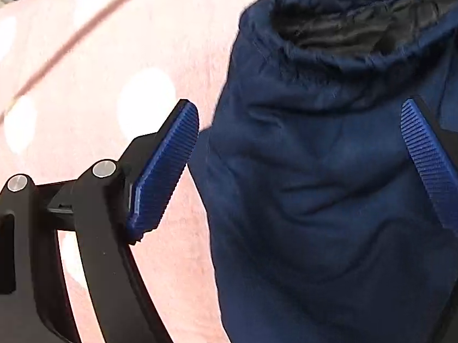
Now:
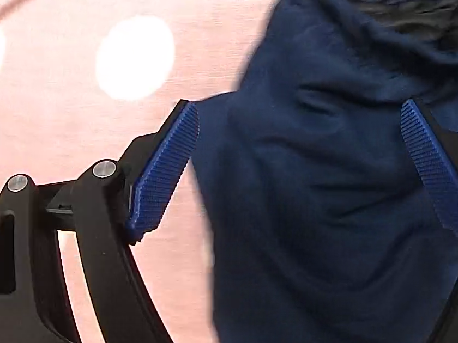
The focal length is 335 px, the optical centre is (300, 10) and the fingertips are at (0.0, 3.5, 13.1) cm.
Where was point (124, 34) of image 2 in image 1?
[135, 86]
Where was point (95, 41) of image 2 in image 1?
[112, 97]
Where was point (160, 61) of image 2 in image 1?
[166, 105]
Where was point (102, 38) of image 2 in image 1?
[118, 93]
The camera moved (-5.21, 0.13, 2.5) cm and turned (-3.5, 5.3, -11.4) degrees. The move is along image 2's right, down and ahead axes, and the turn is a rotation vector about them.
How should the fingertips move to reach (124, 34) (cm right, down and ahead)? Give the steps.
Match in image 1: (135, 86)
Lens distortion: too large to triangulate
Depth by eye ≈ 26.4 cm
Right of the camera ≈ -15.4 cm
Down from the camera ≈ 2.1 cm
From the fingertips = (right, down, depth) - fingertips = (-15.4, 2.1, 26.4) - (0.0, 3.5, 13.1) = (-15.4, -1.4, 13.3) cm
Is that point where the fingertips would close? no
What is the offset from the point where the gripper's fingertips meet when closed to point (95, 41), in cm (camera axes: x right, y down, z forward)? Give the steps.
Match in image 1: (112, 97)
Lens distortion: too large to triangulate
Depth by eye ≈ 26.0 cm
Right of the camera ≈ -18.4 cm
Down from the camera ≈ 2.8 cm
From the fingertips = (right, down, depth) - fingertips = (-18.4, 2.8, 26.0) - (0.0, 3.5, 13.1) = (-18.4, -0.7, 12.9) cm
Is that point where the fingertips would close? no
